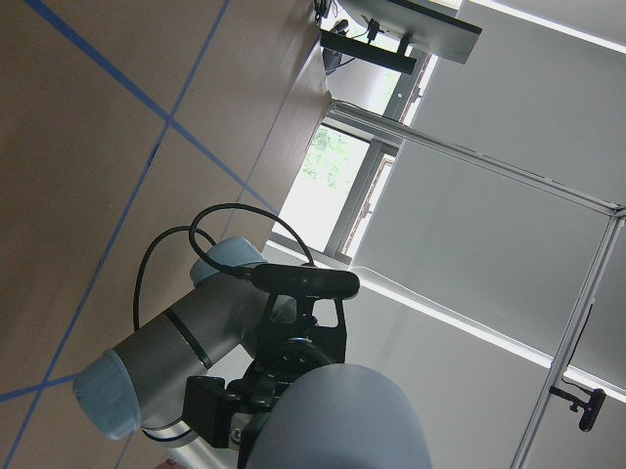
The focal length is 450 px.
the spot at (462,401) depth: 199 centimeters
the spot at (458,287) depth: 208 centimeters
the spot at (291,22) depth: 86 centimeters
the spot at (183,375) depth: 42 centimeters
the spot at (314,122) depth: 128 centimeters
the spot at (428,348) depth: 203 centimeters
